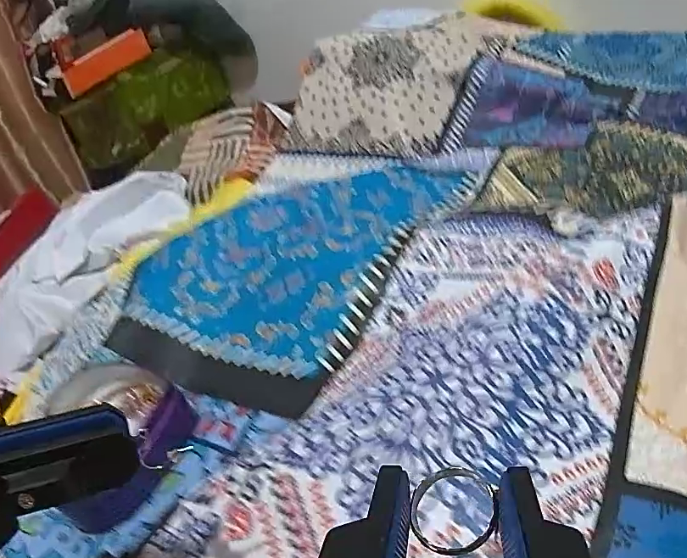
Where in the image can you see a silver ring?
(453, 510)

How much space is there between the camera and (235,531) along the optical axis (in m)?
0.191

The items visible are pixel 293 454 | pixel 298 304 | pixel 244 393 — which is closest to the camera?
pixel 293 454

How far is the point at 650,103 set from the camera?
0.544 meters

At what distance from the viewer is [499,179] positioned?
0.430 m

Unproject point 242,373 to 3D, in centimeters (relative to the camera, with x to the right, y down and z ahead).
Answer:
(-6.3, 5.7, 31.8)

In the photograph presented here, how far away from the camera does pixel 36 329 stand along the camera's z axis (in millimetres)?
744

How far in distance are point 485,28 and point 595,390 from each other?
2.142 ft

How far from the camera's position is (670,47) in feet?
1.986

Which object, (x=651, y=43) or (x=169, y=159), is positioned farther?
(x=169, y=159)

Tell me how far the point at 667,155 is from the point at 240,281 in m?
0.373

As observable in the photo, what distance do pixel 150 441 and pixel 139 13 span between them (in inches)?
62.74

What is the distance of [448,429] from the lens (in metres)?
0.190

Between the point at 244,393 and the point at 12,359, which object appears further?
the point at 12,359

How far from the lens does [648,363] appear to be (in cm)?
20.0

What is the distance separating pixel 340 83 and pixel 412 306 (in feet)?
1.463

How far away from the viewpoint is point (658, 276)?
0.749ft

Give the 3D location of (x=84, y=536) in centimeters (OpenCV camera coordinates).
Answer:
(-15.6, 13.7, 24.8)
